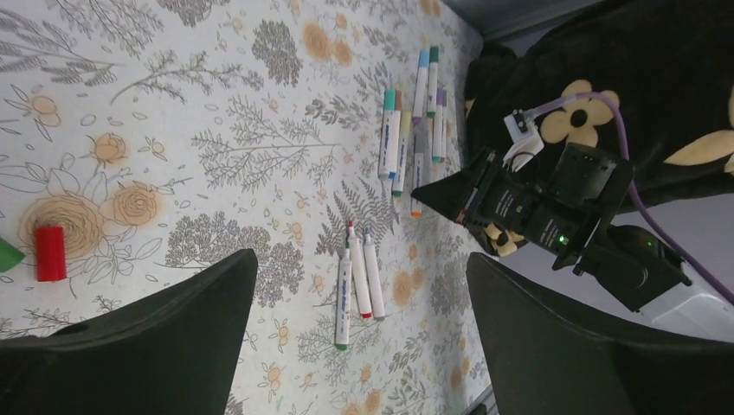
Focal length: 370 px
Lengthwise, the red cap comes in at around 3 centimetres.
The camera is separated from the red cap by 21 centimetres.
